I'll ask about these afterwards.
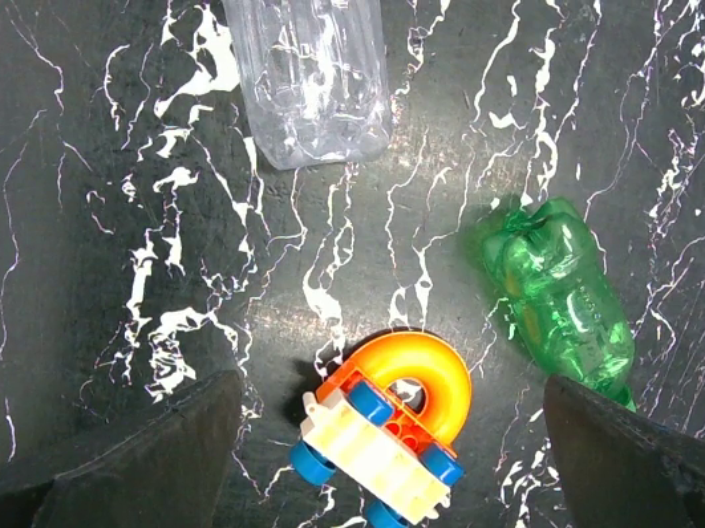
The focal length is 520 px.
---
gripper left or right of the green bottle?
left
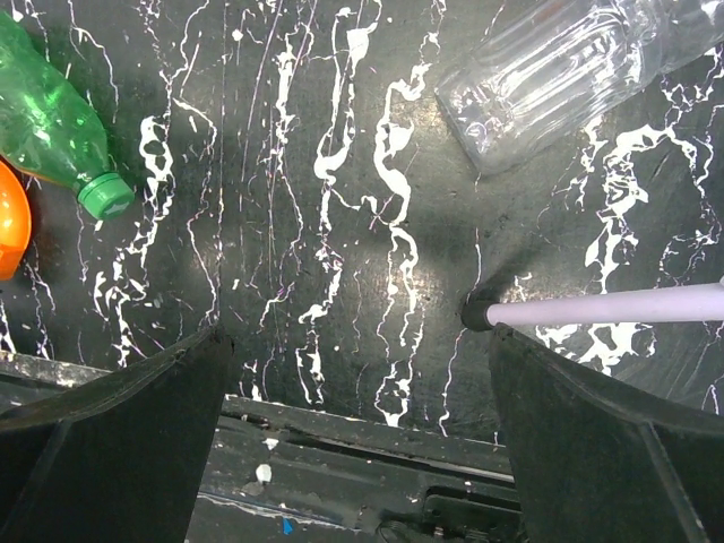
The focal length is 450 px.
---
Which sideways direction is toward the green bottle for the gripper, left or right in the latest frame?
left
